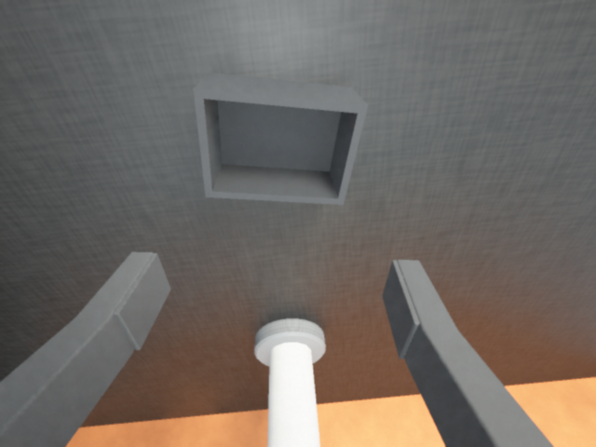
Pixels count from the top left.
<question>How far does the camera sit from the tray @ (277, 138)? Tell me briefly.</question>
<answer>Approximately 197 millimeters.</answer>
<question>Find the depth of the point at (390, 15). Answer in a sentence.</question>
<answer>I'd estimate 160 millimeters.</answer>
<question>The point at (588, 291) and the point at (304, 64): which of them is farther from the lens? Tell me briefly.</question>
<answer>the point at (588, 291)</answer>
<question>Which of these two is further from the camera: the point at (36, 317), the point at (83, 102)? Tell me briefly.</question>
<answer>Farther: the point at (36, 317)</answer>
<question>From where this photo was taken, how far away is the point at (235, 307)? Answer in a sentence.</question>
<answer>It's about 319 millimeters away.</answer>
